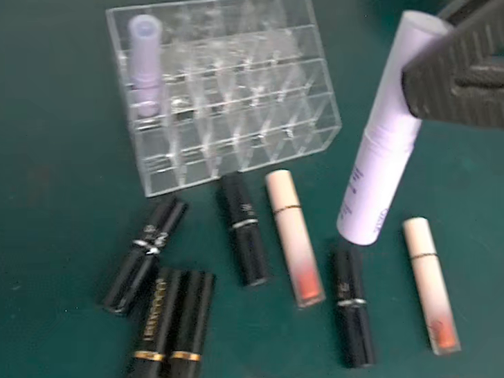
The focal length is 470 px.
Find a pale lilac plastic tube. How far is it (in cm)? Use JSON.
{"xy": [391, 128], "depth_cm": 15.0}
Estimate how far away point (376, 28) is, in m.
0.466
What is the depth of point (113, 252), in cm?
29.9
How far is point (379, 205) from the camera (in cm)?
17.0
